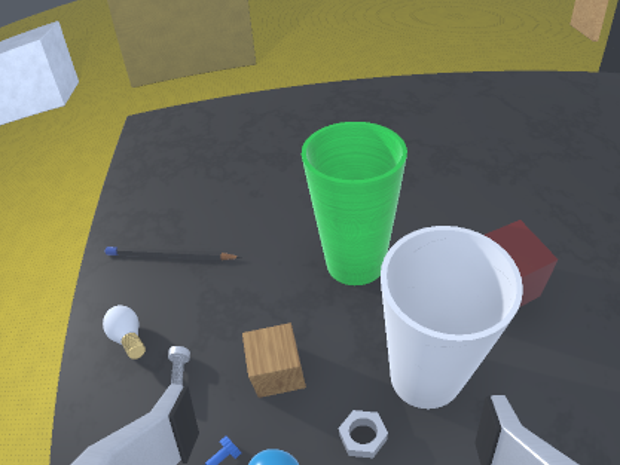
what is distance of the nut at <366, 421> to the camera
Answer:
Around 259 millimeters
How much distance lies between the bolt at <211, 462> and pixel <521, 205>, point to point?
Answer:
Around 334 millimeters
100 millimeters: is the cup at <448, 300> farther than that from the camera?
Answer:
Yes
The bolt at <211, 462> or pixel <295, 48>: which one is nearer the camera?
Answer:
The bolt at <211, 462>
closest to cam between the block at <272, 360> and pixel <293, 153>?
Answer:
The block at <272, 360>
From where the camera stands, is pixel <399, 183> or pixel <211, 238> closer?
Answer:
Pixel <399, 183>
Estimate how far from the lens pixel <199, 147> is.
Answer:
Around 489 millimeters
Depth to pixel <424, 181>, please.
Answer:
Around 419 millimeters
